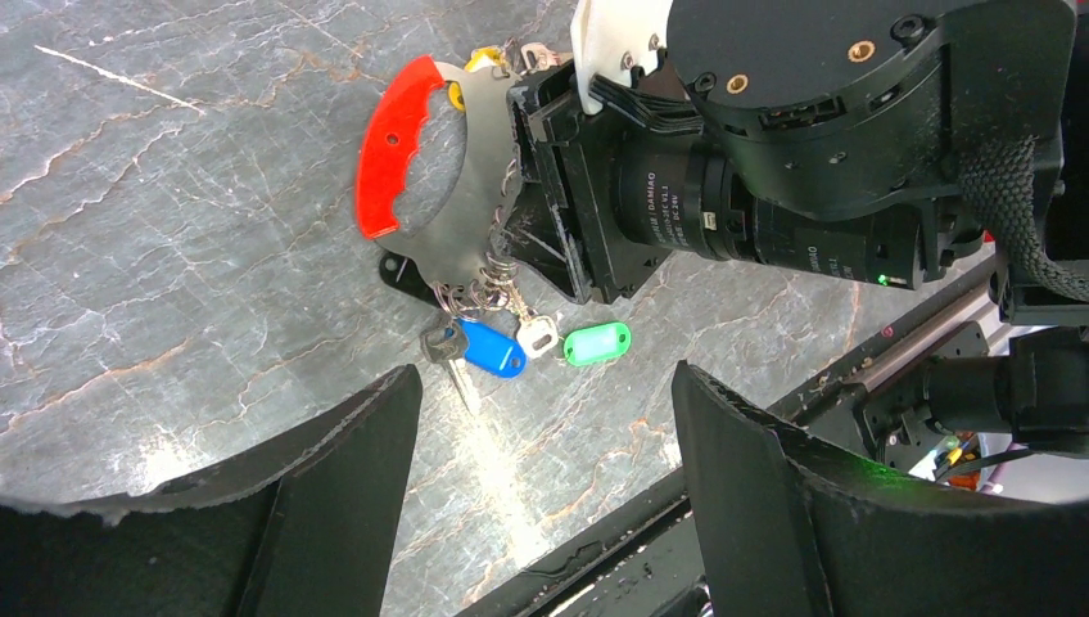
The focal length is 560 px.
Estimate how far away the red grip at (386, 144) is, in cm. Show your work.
Actual size ≈ 2.8 cm
Edge pixels: (364, 137), (414, 153)
Size in the image = sqrt((414 - 364)^2 + (153 - 137)^2) = 52 px
Depth = focal length * actual size / size in the image = 560 * 2.8 / 52 = 30.2 cm
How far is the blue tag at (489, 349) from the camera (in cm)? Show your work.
Actual size ≈ 3.8 cm
Edge pixels: (467, 339), (525, 367)
Size in the image = sqrt((525 - 467)^2 + (367 - 339)^2) = 64 px
Depth = focal length * actual size / size in the image = 560 * 3.8 / 64 = 33.2 cm
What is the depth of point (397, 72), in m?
0.323
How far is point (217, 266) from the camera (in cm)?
26.9
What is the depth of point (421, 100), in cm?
32.3
